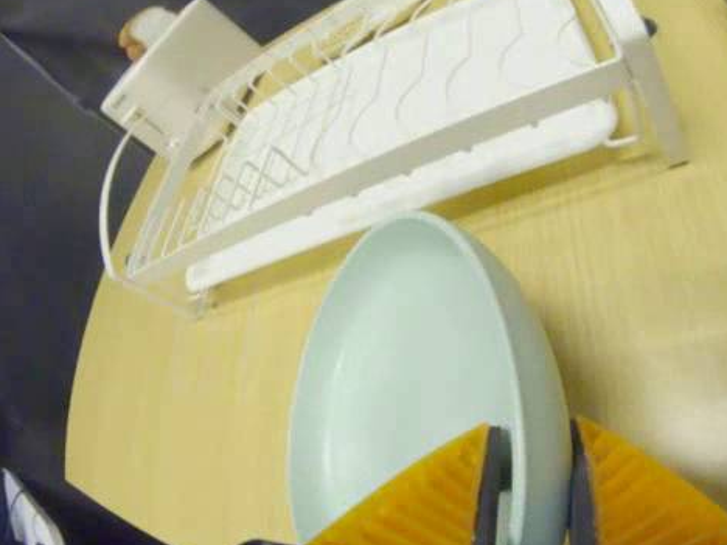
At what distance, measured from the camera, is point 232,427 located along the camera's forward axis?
0.336 m

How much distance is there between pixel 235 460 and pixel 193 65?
19.71 inches

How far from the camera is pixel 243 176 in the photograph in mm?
464

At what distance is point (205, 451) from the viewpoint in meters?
0.346

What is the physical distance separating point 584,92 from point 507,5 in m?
0.253

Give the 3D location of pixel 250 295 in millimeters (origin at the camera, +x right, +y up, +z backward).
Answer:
(-91, -22, -392)

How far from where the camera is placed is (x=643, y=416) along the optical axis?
0.165 m

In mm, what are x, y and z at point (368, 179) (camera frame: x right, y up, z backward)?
(1, 51, -241)

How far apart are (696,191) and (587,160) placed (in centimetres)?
6.5

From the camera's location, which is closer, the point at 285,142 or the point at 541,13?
the point at 541,13

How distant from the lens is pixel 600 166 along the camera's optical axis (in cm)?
23.2

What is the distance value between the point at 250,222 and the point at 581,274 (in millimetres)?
182

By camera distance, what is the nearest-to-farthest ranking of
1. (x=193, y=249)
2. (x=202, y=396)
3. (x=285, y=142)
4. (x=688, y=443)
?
(x=688, y=443) < (x=193, y=249) < (x=202, y=396) < (x=285, y=142)

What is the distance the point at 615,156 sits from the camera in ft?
0.751

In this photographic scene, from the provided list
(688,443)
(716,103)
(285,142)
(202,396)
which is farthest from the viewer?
(285,142)

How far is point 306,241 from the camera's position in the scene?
32.9cm

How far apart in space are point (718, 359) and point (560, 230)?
10.8cm

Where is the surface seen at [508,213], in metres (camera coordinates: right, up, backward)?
(0.077, 0.036, -0.259)

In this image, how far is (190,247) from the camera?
1.026 ft

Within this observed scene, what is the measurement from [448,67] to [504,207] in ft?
0.552

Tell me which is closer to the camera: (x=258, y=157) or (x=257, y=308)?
(x=257, y=308)

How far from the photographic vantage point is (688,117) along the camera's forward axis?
0.212m

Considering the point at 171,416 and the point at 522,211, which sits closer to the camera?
the point at 522,211
